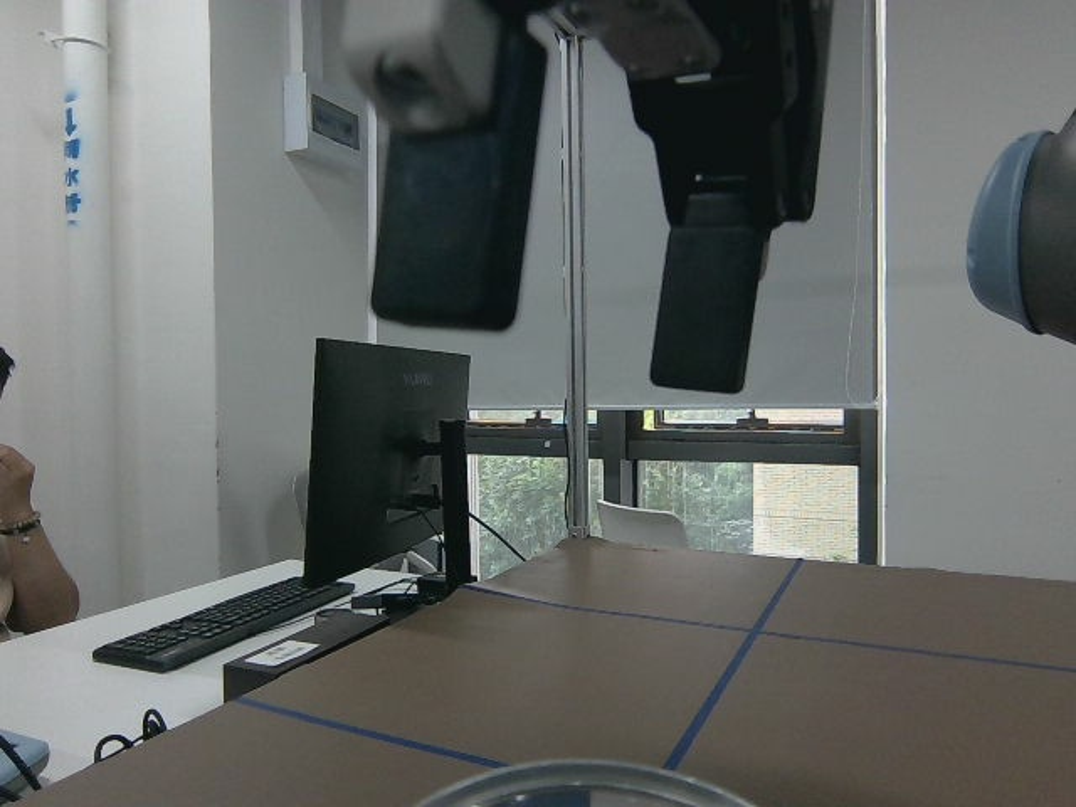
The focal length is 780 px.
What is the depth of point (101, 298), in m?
2.316
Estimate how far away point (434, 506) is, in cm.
127.7
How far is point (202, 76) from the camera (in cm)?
223.5
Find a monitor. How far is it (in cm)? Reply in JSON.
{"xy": [387, 491], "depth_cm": 114.5}
